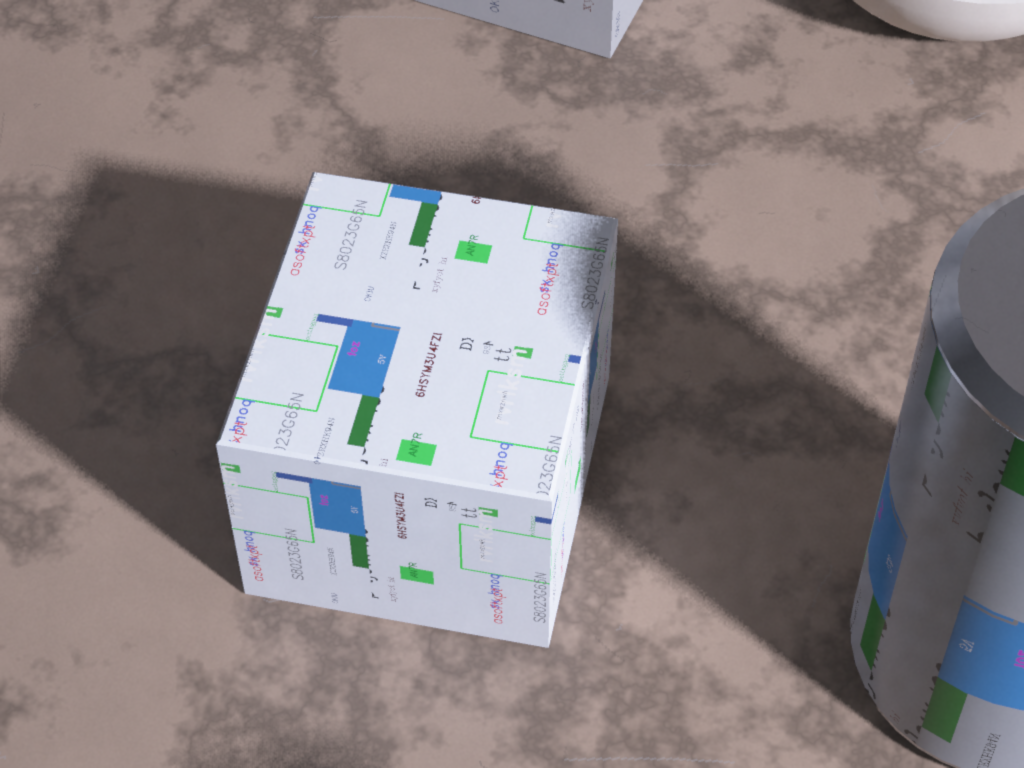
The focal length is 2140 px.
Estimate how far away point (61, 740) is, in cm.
45.7
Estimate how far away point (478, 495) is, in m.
0.427
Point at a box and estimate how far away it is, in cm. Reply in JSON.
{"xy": [422, 407], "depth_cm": 43.6}
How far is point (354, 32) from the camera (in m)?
0.587
